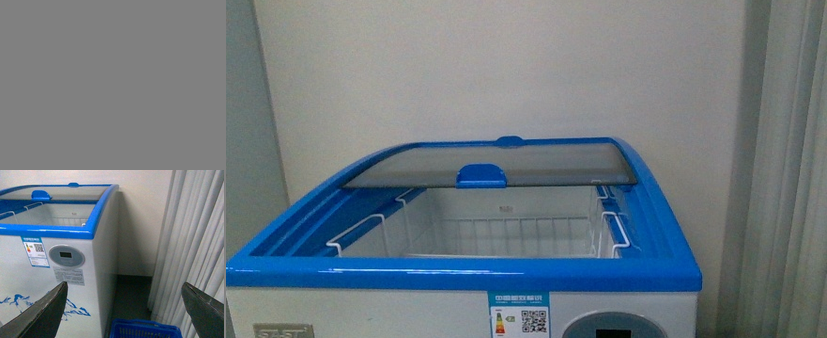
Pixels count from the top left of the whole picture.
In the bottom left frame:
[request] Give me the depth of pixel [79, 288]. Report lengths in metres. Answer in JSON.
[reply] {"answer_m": 0.494}
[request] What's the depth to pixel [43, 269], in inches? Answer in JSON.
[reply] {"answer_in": 18.6}
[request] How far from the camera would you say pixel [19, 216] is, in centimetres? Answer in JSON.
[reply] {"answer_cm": 75.2}
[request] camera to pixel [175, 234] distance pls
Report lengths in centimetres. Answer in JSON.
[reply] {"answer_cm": 65.5}
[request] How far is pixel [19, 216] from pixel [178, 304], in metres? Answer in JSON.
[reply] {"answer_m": 0.947}
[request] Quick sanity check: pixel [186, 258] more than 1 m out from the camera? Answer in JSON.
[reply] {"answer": false}
